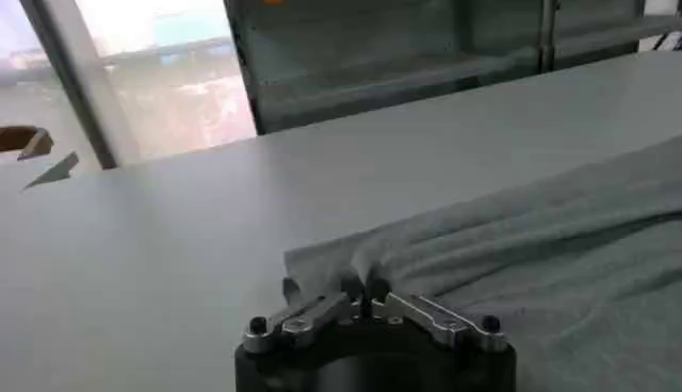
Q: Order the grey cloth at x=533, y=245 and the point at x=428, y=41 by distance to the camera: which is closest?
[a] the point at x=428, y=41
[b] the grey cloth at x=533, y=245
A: b
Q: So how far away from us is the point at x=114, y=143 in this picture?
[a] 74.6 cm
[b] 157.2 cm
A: b
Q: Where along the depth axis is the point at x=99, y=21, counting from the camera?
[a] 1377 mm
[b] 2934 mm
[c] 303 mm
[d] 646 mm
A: a
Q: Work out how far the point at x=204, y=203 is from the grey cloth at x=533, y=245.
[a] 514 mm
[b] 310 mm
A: b
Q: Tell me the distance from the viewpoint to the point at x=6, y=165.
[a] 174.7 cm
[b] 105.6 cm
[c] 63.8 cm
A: c
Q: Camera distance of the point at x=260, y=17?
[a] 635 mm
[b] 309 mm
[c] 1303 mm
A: c
